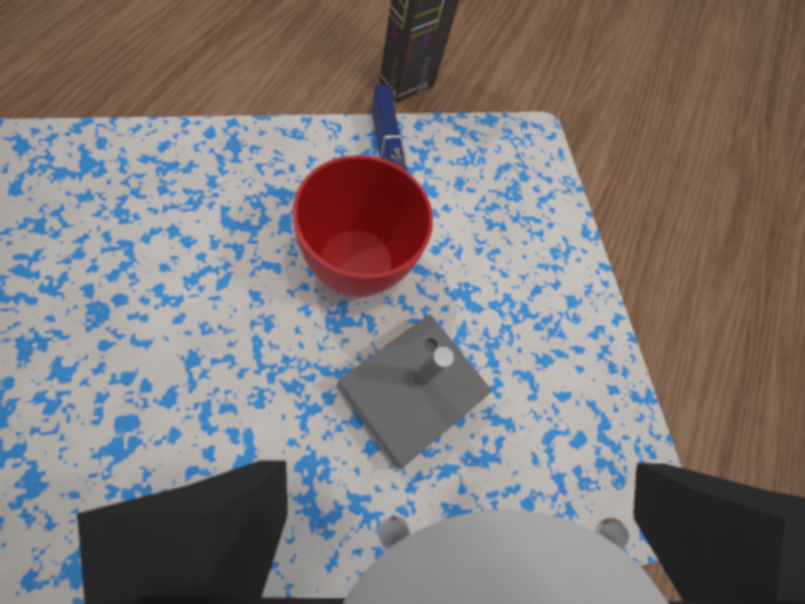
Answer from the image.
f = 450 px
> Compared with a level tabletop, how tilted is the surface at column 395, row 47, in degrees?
90
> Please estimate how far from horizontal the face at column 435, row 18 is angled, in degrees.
90
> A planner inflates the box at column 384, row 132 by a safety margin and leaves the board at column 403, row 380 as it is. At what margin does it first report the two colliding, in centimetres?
9.0
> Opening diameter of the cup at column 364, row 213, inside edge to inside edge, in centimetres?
6.4
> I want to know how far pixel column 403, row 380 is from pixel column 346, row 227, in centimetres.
10.0
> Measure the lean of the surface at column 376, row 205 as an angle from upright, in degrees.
16
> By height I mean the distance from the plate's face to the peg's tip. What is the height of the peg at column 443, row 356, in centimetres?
4.5
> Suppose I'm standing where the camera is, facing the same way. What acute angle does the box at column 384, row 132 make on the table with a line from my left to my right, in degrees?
80
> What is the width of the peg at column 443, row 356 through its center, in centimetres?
0.9
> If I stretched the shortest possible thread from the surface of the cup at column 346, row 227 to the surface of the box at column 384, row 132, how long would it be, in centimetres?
2.3
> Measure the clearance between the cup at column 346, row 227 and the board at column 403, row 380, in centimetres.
2.4
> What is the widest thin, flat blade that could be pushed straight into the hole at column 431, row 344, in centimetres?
0.8
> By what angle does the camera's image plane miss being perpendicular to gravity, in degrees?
23
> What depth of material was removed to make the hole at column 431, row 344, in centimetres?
0.4
